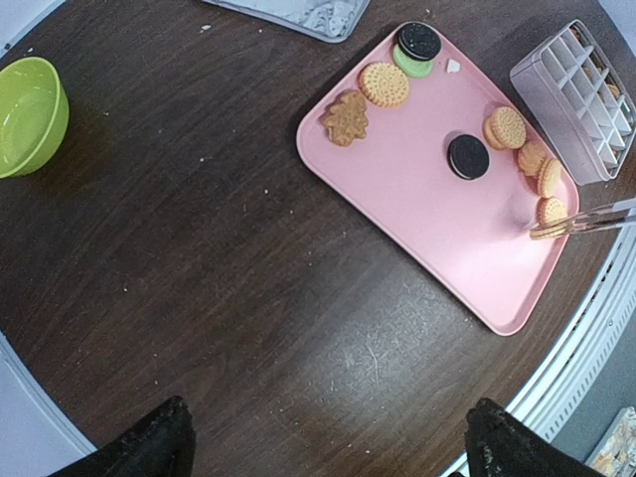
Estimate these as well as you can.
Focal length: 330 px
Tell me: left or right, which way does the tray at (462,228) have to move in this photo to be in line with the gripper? Left.
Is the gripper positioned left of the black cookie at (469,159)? Yes.
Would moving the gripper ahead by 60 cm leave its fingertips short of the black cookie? No.
